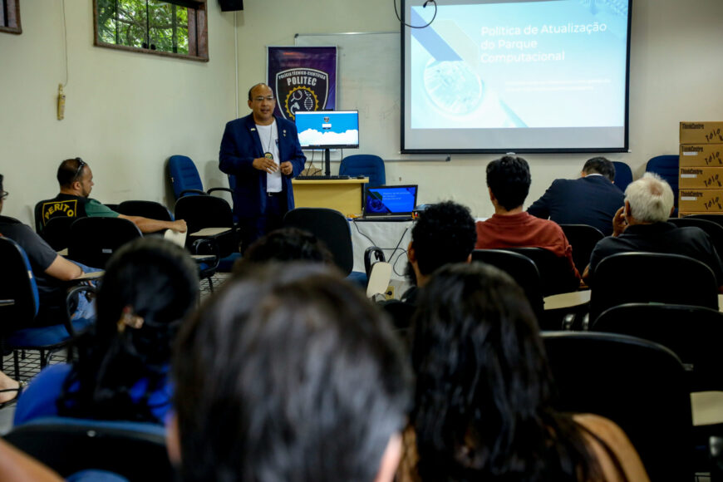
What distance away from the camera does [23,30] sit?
183 inches

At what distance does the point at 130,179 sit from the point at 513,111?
157 inches

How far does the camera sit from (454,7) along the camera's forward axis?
6840mm

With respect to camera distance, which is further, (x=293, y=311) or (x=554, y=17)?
(x=554, y=17)

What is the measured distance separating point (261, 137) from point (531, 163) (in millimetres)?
3586

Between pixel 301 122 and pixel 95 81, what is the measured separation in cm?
185

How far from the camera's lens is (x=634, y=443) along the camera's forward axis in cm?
135

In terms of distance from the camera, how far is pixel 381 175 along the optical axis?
698 cm

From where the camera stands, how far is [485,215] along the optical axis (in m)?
7.25

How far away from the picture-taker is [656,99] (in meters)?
6.80

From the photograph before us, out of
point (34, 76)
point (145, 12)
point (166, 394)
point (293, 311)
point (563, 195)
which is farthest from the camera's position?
point (145, 12)

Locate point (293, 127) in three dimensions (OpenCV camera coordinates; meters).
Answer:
(-0.48, -0.81, 4.57)

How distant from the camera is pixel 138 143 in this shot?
5855mm

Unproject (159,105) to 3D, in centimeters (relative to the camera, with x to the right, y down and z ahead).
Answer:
(-194, -130, 614)

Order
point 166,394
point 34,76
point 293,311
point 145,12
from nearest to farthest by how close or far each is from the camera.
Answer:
point 293,311 → point 166,394 → point 34,76 → point 145,12

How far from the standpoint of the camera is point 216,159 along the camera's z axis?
714 cm

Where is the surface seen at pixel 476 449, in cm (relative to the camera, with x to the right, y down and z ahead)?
(16, 28, 88)

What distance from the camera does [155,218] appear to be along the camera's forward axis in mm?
4500

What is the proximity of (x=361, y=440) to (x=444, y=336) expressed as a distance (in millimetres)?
428

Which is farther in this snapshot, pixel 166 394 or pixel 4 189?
pixel 4 189

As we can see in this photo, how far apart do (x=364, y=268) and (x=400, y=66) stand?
3.35m

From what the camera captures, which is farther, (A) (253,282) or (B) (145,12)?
(B) (145,12)

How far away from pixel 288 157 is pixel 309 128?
169cm
